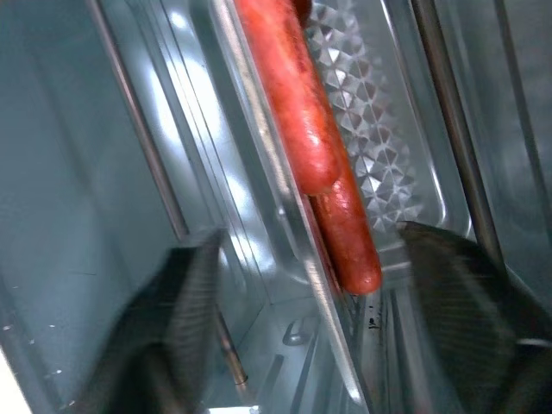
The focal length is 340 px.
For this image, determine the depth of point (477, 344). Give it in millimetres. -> 66
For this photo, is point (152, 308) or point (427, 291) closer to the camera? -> point (152, 308)
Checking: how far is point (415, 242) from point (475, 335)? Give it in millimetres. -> 33
